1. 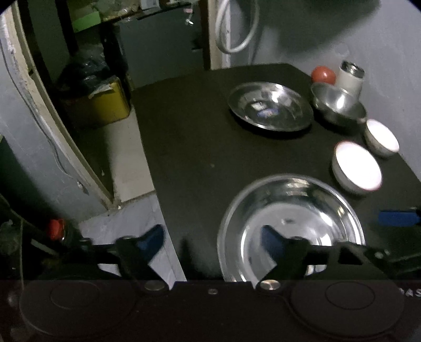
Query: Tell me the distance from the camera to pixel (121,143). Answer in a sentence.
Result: Seen from the camera, pixel (121,143) lies at a depth of 1.377 m.
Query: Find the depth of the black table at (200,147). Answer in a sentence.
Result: In camera coordinates, the black table at (200,147) has a depth of 0.292 m.
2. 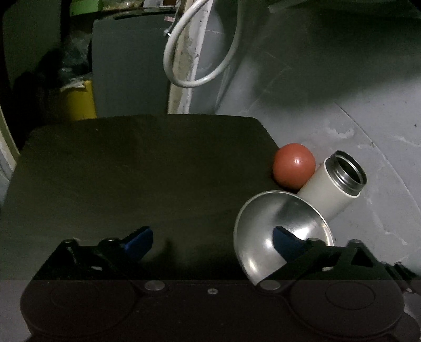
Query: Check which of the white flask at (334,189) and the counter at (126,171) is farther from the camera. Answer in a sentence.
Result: Of the white flask at (334,189) and the counter at (126,171), the one with the larger depth is the counter.
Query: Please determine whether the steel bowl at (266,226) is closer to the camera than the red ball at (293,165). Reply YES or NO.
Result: YES.
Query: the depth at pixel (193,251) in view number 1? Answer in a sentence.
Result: Pixel (193,251) in view number 1 has a depth from the camera of 0.203 m.
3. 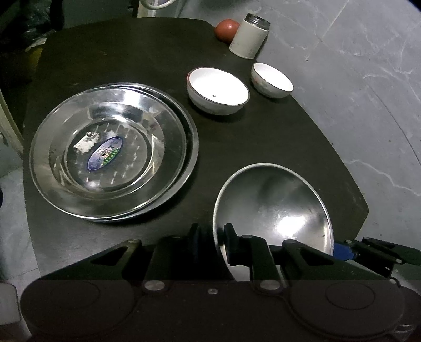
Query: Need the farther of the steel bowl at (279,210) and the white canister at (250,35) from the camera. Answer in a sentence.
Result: Of the steel bowl at (279,210) and the white canister at (250,35), the more remote from the camera is the white canister.
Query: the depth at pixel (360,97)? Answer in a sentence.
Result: The estimated depth of pixel (360,97) from the camera is 0.258 m.
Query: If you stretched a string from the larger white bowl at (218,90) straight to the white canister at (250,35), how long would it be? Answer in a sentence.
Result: The 3D distance between the larger white bowl at (218,90) and the white canister at (250,35) comes to 0.214 m.
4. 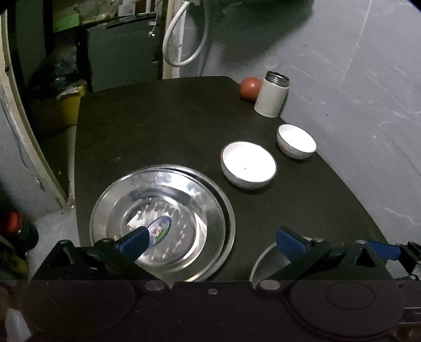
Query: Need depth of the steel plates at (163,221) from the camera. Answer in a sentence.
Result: From the lens, the steel plates at (163,221) are about 0.238 m away.
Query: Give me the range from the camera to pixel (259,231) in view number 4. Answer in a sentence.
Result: The estimated depth of pixel (259,231) in view number 4 from the camera is 0.260 m.
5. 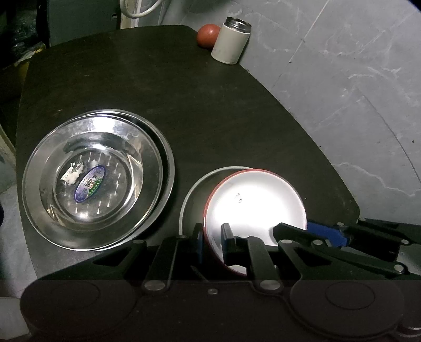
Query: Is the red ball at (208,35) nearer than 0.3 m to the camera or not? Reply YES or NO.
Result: NO.
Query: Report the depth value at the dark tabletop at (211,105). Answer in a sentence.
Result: The distance from the camera to the dark tabletop at (211,105) is 0.306 m.
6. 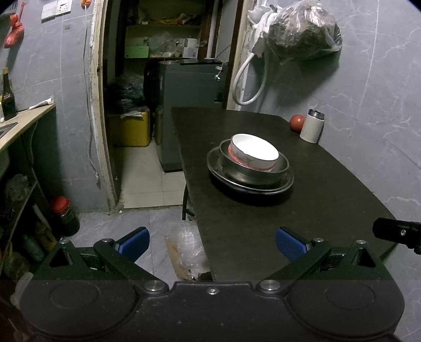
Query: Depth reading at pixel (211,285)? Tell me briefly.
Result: In camera coordinates, pixel (211,285) has a depth of 0.058 m.
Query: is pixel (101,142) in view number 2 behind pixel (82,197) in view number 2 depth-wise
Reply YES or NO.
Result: YES.
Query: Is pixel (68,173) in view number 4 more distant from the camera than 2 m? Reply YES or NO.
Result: NO.
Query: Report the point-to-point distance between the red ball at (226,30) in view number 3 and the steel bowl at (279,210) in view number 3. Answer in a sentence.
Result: The red ball at (226,30) in view number 3 and the steel bowl at (279,210) in view number 3 are 0.436 m apart.
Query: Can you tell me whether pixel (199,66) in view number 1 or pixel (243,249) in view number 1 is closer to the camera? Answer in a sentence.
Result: In the depth comparison of pixel (199,66) in view number 1 and pixel (243,249) in view number 1, the closer one is pixel (243,249) in view number 1.
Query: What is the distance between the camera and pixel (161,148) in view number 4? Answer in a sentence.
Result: The distance between the camera and pixel (161,148) in view number 4 comes out to 0.332 m.
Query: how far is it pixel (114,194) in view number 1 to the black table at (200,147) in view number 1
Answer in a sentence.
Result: The actual distance between pixel (114,194) in view number 1 and the black table at (200,147) in view number 1 is close to 1.030 m.
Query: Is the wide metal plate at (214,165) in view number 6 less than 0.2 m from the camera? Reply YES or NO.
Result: NO.
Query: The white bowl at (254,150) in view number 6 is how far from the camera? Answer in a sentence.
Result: The white bowl at (254,150) in view number 6 lies at roughly 0.320 m from the camera.
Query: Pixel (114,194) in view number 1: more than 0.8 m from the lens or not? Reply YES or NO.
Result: YES.
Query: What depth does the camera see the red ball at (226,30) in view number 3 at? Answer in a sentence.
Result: The red ball at (226,30) in view number 3 is at a depth of 0.373 m.
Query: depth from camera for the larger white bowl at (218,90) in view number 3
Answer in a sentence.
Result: The camera sees the larger white bowl at (218,90) in view number 3 at a depth of 0.272 m.
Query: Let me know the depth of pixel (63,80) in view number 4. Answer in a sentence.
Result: The estimated depth of pixel (63,80) in view number 4 from the camera is 1.053 m.
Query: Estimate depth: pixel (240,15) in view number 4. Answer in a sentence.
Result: Relative to the camera, pixel (240,15) in view number 4 sits at a depth of 0.452 m.
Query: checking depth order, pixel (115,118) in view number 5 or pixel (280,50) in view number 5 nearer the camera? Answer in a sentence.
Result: Out of pixel (115,118) in view number 5 and pixel (280,50) in view number 5, closest to the camera is pixel (115,118) in view number 5.
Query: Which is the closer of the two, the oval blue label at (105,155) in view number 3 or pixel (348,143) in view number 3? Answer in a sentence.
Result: Comparing how far the oval blue label at (105,155) in view number 3 and pixel (348,143) in view number 3 are from the camera, the nearer is the oval blue label at (105,155) in view number 3.
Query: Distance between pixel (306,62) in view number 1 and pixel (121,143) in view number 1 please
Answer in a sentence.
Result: The distance of pixel (306,62) in view number 1 from pixel (121,143) in view number 1 is about 1.344 m.
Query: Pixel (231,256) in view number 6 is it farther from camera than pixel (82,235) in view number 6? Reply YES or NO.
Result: NO.
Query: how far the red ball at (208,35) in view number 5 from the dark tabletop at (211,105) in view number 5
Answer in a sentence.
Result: The vector from the red ball at (208,35) in view number 5 to the dark tabletop at (211,105) in view number 5 has a length of 0.231 m.
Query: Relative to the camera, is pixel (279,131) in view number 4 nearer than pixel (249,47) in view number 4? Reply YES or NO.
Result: YES.
